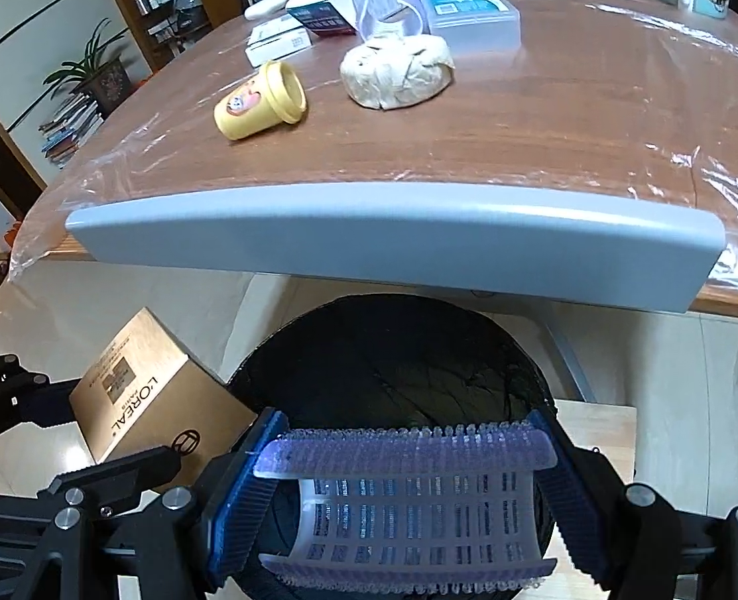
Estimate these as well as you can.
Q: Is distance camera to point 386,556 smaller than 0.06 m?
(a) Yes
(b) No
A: (b) No
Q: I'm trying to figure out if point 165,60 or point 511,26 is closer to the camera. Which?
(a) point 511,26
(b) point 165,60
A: (a) point 511,26
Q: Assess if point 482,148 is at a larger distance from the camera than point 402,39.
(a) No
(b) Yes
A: (a) No
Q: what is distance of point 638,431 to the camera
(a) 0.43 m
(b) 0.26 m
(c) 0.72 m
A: (c) 0.72 m
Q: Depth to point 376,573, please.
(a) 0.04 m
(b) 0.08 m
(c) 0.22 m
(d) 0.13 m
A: (b) 0.08 m
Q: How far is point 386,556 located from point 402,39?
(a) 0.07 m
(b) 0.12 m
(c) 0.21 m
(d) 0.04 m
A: (c) 0.21 m
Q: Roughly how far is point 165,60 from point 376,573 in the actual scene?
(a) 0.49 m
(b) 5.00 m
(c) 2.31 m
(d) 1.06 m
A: (c) 2.31 m
